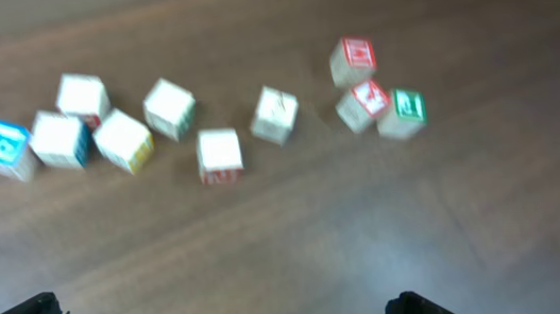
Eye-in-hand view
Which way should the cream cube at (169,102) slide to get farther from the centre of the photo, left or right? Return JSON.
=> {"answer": "left"}
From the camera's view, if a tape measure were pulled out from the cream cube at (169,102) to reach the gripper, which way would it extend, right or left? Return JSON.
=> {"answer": "right"}
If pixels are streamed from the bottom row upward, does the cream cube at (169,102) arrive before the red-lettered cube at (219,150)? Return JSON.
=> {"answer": "no"}
